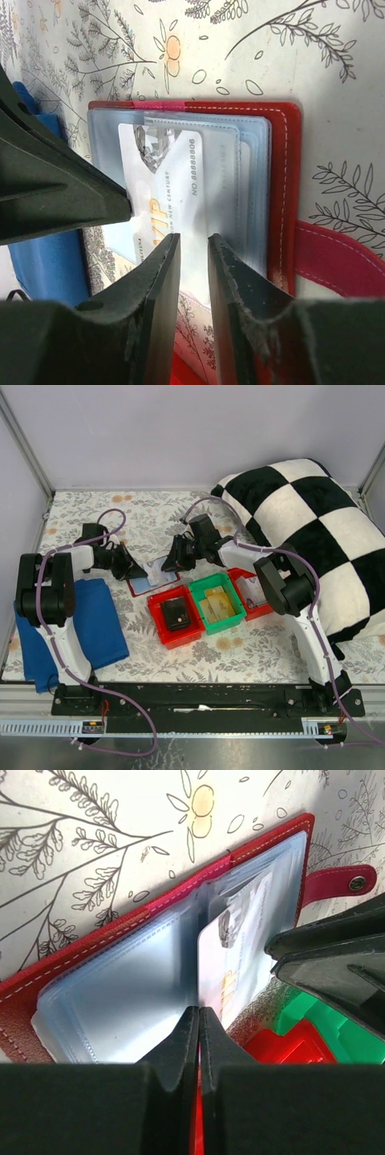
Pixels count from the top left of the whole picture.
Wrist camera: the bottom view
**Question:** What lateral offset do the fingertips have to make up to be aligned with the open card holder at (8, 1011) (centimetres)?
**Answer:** 5.3 cm left.

